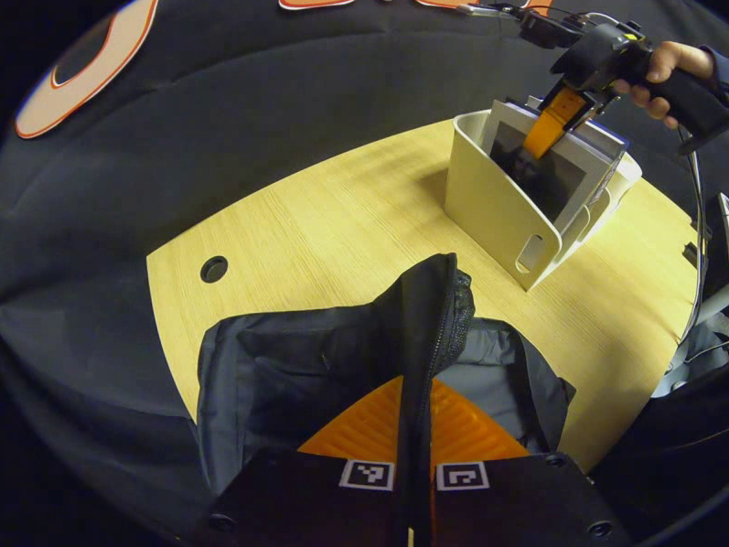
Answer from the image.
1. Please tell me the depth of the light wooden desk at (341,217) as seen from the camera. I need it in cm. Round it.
About 49 cm.
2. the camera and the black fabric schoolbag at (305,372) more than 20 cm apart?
Yes.
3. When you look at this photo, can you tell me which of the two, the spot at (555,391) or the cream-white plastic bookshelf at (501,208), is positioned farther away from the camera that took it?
The cream-white plastic bookshelf at (501,208).
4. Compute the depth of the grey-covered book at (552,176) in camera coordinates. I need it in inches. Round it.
About 11 in.
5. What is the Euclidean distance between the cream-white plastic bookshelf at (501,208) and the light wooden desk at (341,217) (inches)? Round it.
About 10 in.
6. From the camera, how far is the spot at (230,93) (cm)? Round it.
About 32 cm.
